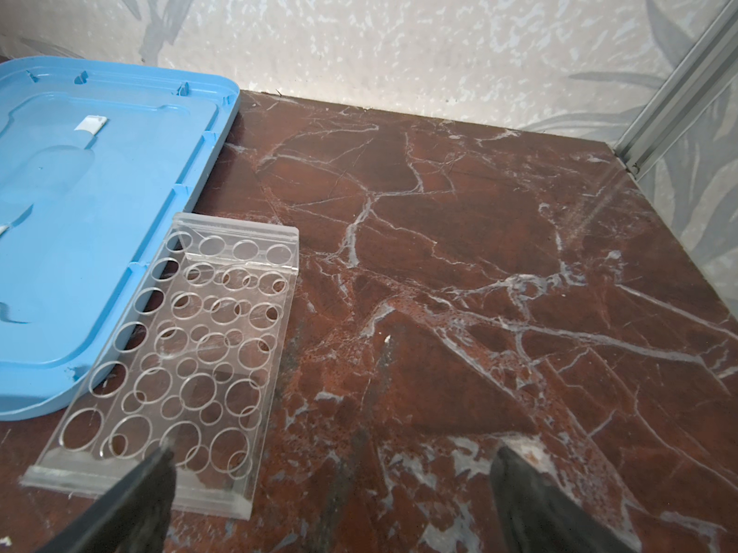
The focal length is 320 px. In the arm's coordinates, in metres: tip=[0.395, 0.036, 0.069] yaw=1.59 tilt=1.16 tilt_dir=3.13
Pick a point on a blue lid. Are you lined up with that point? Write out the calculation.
Blue lid: at (6, 319)
Going straight down, the gripper lands at: (316, 495)
Offset right in the picture ~ -0.174 m
Offset up in the picture ~ 0.076 m
Picture right, in the arm's axes = (cos(yaw), sin(yaw)) = (cos(1.59), sin(1.59)) = (-0.019, 1.000)
Picture up, in the arm's axes = (-sin(yaw), cos(yaw)) = (-1.000, -0.019)
Move = offset right * picture right + offset up * picture up = -0.174 * (-0.019, 1.000) + 0.076 * (-1.000, -0.019) = (-0.073, -0.175) m
Target = tip + move = (0.395, 0.036) + (-0.073, -0.175) = (0.322, -0.139) m
Length of the move = sqrt((-0.073)**2 + (-0.175)**2) = 0.190 m
Lined up (within 0.02 m)? 0.190 >= 0.02, so no
